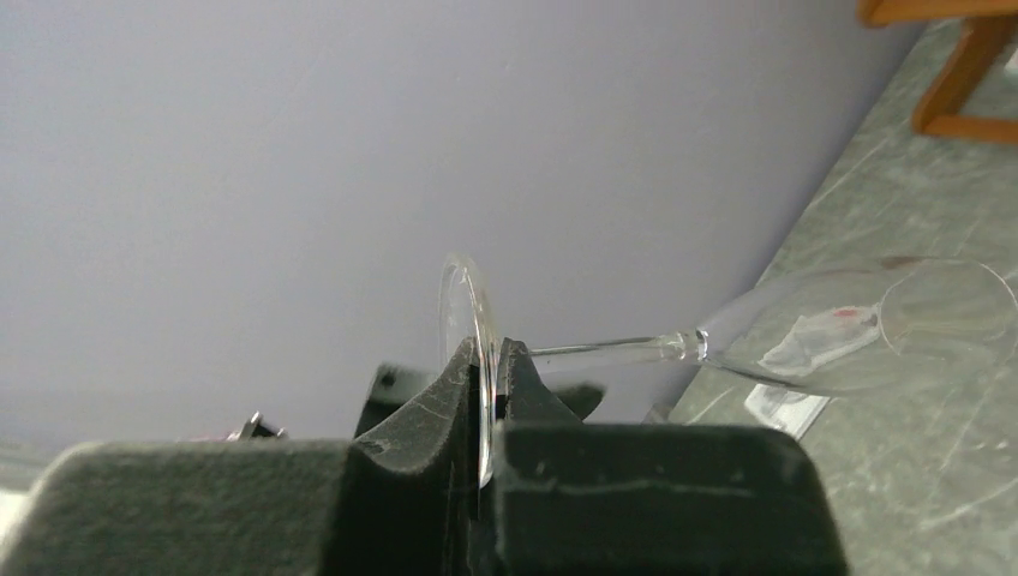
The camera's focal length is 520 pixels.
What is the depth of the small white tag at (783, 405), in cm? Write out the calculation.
Real span ~ 7.7 cm
Endpoints: (752, 391), (814, 419)
Apparent span = sqrt((814 - 752)**2 + (419 - 391)**2) = 68 px
Distance from the camera = focal length * real span / apparent span = 520 * 7.7 / 68 = 58.9 cm
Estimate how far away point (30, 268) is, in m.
0.508
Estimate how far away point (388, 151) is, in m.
0.544
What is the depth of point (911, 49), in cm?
62.5
